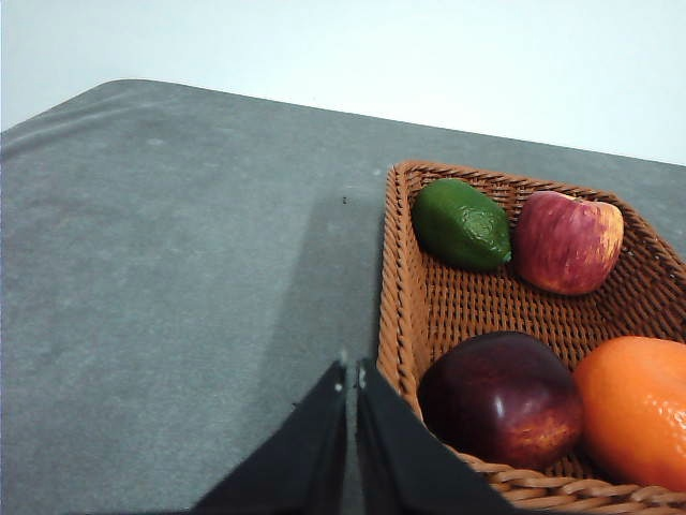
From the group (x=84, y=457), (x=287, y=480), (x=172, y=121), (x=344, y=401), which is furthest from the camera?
(x=172, y=121)

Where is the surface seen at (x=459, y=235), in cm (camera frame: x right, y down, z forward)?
(7.4, -1.5, 34.9)

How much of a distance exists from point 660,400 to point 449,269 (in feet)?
0.600

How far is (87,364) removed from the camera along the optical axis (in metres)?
0.262

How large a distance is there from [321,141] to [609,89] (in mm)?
410

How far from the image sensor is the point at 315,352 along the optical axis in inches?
11.59

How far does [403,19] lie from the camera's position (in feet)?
2.112

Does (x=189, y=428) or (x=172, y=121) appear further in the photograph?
(x=172, y=121)

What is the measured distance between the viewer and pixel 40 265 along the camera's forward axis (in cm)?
32.6

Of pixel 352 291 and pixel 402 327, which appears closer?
pixel 402 327

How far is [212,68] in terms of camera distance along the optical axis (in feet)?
2.276

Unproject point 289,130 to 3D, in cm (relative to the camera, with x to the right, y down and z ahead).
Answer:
(-8.5, -16.0, 61.8)

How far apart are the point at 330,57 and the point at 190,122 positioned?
217 mm

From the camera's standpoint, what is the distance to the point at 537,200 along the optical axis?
1.136 ft

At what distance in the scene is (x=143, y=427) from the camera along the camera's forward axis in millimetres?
236

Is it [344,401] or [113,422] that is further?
[113,422]

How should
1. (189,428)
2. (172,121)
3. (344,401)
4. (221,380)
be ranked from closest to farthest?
(344,401) → (189,428) → (221,380) → (172,121)

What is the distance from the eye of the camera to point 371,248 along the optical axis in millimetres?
403

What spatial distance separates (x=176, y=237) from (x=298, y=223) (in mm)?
100

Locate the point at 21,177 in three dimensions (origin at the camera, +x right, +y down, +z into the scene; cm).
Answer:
(-28.7, -6.8, 41.9)

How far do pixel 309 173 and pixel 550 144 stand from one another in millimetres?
404

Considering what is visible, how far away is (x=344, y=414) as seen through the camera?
0.101 m

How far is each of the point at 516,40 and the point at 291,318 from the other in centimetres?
53.1
